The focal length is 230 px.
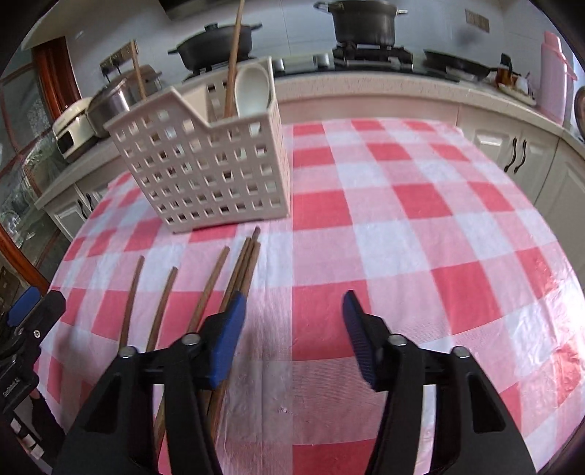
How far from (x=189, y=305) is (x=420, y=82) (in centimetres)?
51.5

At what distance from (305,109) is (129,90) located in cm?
65.1

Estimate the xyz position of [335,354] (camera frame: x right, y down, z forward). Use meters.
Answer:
(0.027, 0.072, 0.130)

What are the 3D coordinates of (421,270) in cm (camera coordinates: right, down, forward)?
(10.2, 2.3, 15.8)

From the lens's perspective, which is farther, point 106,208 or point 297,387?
point 106,208

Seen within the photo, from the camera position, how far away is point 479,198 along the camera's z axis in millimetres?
199

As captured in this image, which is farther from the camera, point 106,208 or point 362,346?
point 106,208

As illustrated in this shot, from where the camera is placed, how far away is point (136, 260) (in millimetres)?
218

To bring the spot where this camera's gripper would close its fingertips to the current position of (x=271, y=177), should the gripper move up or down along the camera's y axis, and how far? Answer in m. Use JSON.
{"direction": "up", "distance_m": 0.090}

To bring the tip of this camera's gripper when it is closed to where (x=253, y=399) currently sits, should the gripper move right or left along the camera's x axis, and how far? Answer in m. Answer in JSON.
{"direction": "left", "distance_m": 0.027}

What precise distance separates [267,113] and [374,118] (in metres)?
0.348

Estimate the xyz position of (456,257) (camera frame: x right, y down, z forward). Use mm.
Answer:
(141, 13, 159)

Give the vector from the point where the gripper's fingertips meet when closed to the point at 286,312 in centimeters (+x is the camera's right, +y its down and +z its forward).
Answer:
(-0.7, 1.4, 2.7)

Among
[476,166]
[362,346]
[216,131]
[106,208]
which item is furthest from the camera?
[106,208]

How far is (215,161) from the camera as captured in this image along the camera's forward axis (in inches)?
6.64

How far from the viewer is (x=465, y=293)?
0.136m

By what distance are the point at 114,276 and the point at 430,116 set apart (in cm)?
62.2

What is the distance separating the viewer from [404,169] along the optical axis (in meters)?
0.253

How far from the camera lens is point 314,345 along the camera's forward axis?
13.7 cm

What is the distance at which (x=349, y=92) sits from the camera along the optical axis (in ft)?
1.124

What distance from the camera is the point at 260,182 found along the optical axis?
0.187 metres

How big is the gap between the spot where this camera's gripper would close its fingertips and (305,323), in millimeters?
28

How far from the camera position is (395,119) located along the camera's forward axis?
14.85 inches

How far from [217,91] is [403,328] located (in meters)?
0.265

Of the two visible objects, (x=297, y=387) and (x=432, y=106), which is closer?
(x=297, y=387)

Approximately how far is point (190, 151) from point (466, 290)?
0.814 feet

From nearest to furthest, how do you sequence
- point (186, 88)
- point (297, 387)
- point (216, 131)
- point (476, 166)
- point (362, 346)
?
point (362, 346)
point (297, 387)
point (216, 131)
point (186, 88)
point (476, 166)
